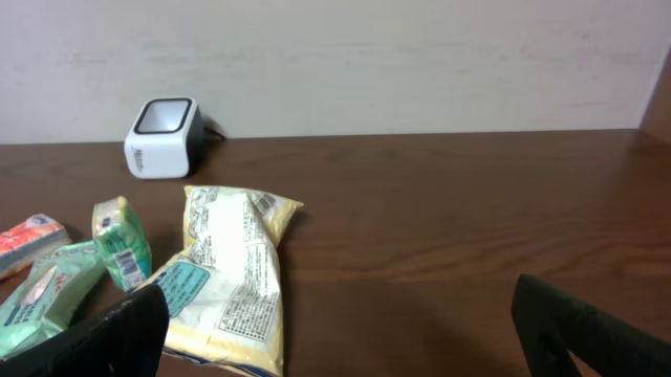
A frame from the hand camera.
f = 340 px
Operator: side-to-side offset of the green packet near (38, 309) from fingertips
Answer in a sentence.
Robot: Laterally, the green packet near (38, 309) lies away from the gripper tips by 23.1 centimetres left.
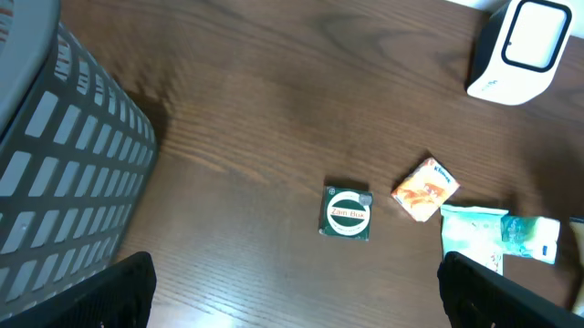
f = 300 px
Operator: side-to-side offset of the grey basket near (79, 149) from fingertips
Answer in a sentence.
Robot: Laterally, the grey basket near (79, 149) lies away from the gripper tips by 15.7 centimetres left.
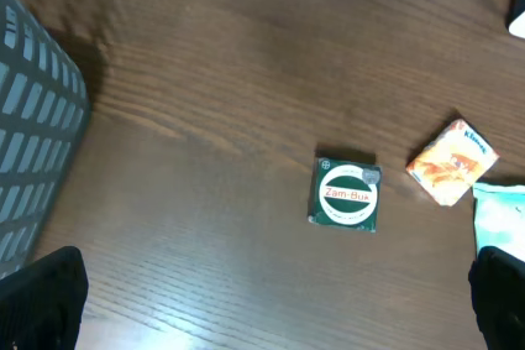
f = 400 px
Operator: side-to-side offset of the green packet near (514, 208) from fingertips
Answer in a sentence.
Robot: Laterally, the green packet near (514, 208) lies away from the gripper tips by 23.6 centimetres right.
